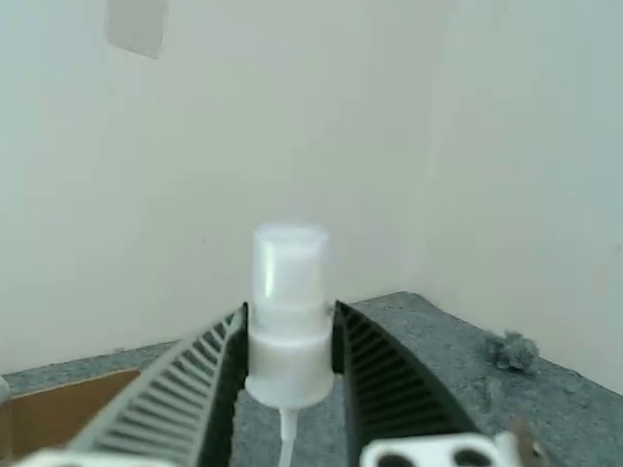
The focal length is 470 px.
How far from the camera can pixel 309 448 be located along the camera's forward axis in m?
0.441

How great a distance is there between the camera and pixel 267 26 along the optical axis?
21.31 inches

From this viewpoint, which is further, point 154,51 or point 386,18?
point 386,18

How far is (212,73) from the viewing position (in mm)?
523

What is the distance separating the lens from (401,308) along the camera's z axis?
0.811m

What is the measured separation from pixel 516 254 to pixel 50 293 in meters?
0.630

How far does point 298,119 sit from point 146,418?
1.857 ft

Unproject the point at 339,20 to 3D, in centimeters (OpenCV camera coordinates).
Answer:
(3.6, -27.1, 59.9)

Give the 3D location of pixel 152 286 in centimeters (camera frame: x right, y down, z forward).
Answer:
(-19.1, 6.3, 56.6)

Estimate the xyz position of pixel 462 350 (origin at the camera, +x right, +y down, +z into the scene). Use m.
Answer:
(0.218, 0.169, 0.683)

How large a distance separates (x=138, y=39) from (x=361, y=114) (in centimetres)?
32.9

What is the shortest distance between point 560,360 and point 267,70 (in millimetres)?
572

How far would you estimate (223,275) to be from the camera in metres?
0.626

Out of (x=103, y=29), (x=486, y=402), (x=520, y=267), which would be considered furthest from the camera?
(x=520, y=267)

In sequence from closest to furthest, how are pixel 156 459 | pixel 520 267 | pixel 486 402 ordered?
pixel 156 459 < pixel 486 402 < pixel 520 267

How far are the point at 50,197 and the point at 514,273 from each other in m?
0.636

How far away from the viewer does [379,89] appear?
69.0cm

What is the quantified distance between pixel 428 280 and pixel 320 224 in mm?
267

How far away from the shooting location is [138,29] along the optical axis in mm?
460

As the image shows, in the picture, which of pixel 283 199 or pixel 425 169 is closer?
pixel 283 199

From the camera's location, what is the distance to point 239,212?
610mm

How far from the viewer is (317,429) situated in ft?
1.538

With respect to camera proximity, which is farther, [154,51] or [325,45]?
[325,45]
